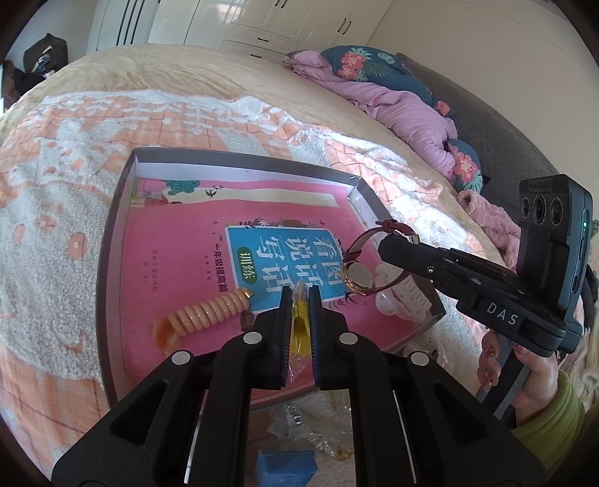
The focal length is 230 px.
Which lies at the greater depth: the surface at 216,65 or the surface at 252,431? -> The surface at 216,65
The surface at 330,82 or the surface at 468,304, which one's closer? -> The surface at 468,304
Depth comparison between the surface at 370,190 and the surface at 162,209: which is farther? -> The surface at 370,190
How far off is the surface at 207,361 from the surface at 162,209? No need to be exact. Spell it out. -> Seventeen centimetres
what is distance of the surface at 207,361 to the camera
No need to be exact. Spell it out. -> Seven centimetres
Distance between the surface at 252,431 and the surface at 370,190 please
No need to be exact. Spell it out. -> Thirty-one centimetres
